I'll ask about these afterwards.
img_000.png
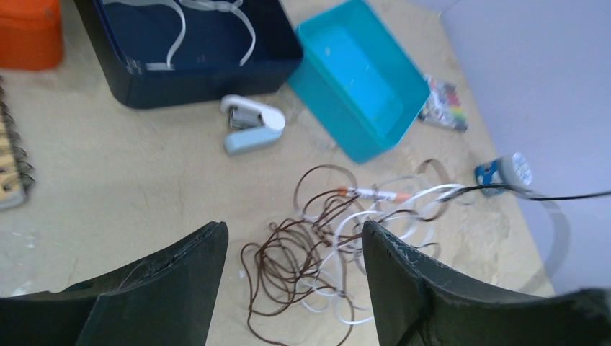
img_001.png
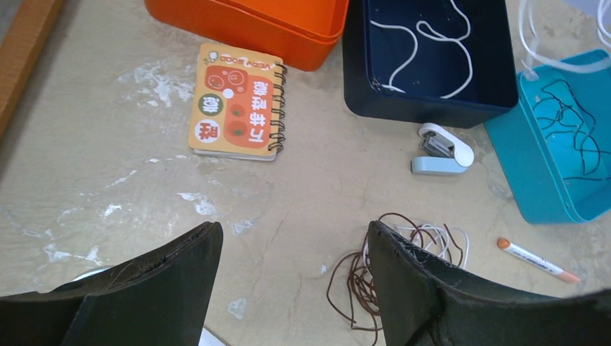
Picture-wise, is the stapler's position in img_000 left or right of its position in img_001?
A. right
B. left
B.

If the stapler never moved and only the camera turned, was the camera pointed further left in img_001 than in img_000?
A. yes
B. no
A.

